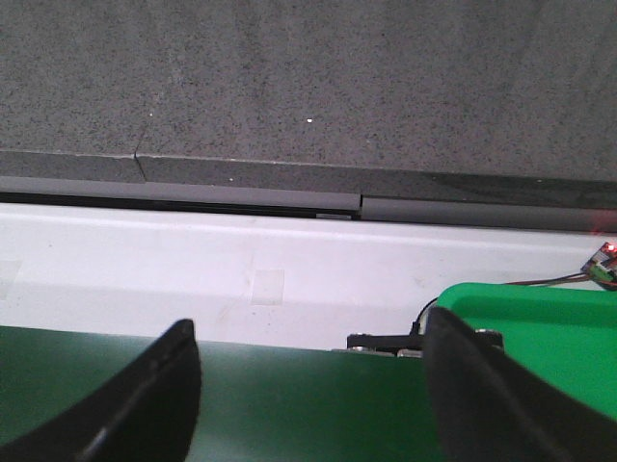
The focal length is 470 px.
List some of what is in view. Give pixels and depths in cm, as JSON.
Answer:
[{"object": "red light", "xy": [609, 247], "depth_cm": 48.9}, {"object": "green tray", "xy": [540, 328], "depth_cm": 44.2}, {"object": "green belt", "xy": [290, 405], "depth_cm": 34.5}]

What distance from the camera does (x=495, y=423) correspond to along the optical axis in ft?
0.250

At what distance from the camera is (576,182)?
0.436m

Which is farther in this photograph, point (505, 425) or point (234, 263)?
point (234, 263)

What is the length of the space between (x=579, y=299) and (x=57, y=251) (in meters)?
0.519

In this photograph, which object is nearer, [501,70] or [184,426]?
[184,426]

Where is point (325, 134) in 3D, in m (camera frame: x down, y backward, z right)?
(-0.087, -0.480, 0.020)

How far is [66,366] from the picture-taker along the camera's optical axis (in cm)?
36.6

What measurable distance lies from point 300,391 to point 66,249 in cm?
31.6

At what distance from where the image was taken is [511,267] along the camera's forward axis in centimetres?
48.9

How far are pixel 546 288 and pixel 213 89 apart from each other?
39.4 cm

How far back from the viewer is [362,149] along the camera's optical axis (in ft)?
1.526

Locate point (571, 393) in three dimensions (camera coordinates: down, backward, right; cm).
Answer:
(14.8, -40.9, 22.7)

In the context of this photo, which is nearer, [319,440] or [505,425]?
[505,425]

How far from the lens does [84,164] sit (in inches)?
18.83

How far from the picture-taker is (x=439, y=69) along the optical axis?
542 mm

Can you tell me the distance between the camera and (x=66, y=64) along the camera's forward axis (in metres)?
0.564

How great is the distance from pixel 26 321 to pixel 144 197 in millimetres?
171
